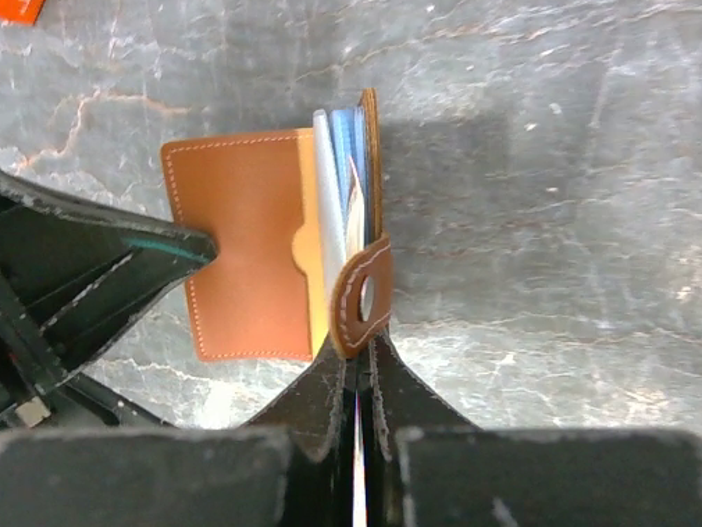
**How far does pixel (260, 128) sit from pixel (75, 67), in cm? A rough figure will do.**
13 cm

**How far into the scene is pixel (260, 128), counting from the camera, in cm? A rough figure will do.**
26 cm

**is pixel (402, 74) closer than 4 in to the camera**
no

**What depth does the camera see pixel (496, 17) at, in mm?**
209 mm

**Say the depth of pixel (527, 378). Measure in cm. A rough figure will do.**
23 cm

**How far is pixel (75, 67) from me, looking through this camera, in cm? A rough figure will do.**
31 cm

